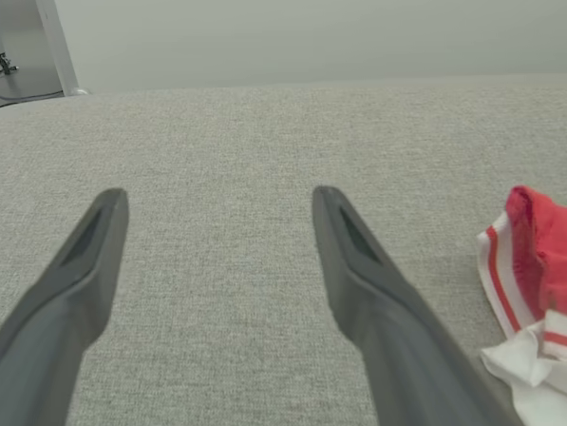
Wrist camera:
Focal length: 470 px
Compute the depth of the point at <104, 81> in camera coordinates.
62.9 centimetres.
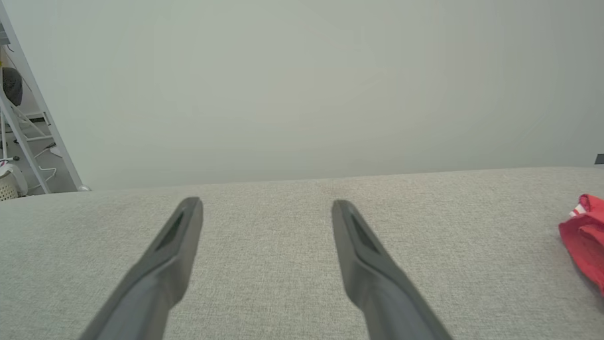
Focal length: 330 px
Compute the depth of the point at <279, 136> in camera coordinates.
62.7 centimetres.
